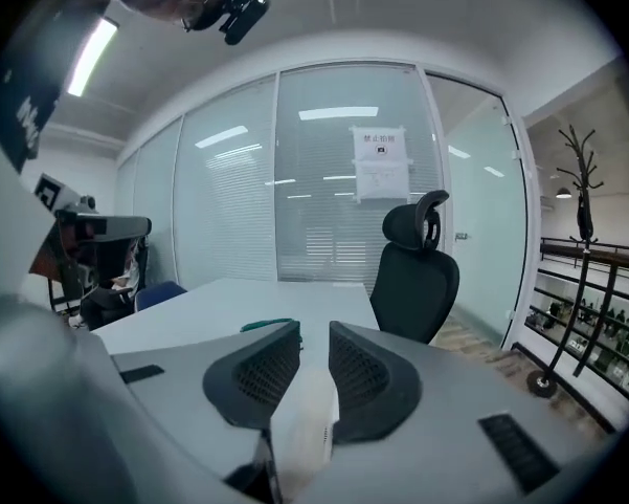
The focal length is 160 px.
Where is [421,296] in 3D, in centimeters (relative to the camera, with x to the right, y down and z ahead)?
(25.0, 10.4, 32.5)

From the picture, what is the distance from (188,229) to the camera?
3.781ft

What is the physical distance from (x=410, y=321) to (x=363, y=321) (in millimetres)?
209

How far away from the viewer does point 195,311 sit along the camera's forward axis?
56.0 cm

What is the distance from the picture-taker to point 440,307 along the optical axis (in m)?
0.25

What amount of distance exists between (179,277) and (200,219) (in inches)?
26.01

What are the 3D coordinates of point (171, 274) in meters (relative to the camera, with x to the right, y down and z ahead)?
(-1.470, 0.236, 1.292)

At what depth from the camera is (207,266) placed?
3.774ft

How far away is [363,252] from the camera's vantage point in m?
0.90

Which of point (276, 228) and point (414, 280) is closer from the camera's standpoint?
point (414, 280)

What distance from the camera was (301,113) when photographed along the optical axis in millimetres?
842

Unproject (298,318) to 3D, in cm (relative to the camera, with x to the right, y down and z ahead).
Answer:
(-5.8, 24.6, 56.5)

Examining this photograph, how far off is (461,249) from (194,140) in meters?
2.53

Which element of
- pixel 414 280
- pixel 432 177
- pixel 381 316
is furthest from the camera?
pixel 432 177

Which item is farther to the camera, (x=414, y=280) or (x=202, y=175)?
(x=202, y=175)

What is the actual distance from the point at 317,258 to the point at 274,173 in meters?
0.61

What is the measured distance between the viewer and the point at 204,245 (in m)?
1.13

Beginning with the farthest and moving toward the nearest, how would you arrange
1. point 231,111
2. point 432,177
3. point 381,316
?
point 231,111, point 432,177, point 381,316

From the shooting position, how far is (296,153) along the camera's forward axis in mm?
893

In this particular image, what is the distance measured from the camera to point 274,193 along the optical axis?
0.95m

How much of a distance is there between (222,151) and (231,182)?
301 mm

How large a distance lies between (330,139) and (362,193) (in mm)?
392
